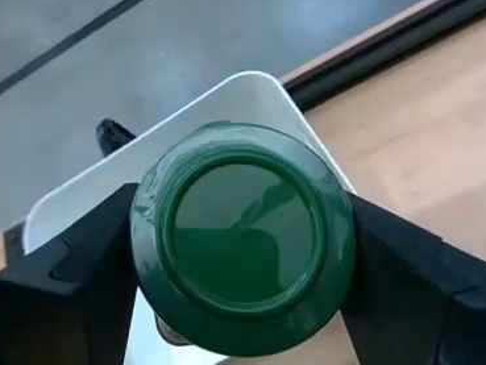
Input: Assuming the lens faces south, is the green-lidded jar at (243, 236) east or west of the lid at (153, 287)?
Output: west
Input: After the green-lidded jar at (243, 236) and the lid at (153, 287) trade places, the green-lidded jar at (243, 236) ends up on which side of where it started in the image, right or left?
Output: left
